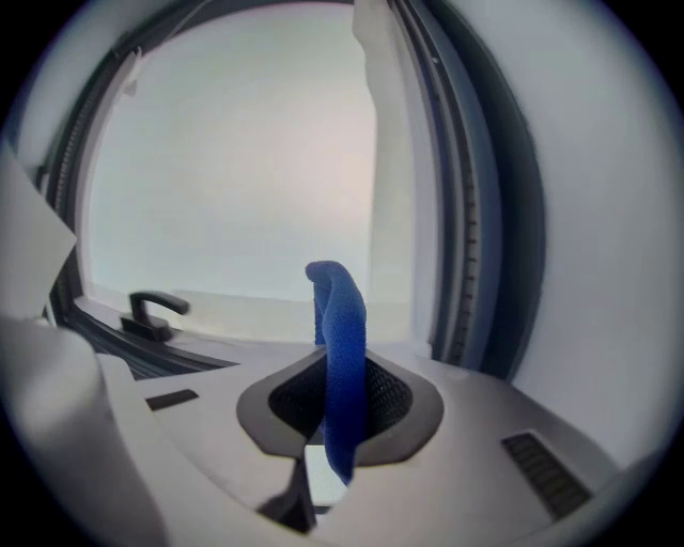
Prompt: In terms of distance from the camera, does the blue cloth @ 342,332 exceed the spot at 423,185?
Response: no

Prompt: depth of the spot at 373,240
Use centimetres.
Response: around 16.8 centimetres

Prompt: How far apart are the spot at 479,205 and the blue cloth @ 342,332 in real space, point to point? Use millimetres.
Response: around 130 millimetres

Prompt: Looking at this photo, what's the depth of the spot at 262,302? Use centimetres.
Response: around 16.8 centimetres

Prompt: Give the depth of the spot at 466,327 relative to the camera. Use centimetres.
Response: around 11.1 centimetres

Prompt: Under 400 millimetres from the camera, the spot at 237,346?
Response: yes

